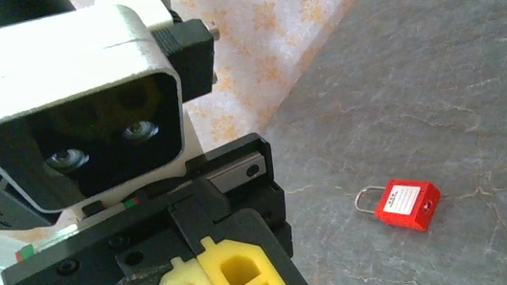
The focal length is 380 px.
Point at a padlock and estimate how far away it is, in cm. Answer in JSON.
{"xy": [407, 204], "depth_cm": 31.9}
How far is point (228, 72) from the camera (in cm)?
69.5
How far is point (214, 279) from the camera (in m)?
0.11
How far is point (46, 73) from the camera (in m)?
0.07
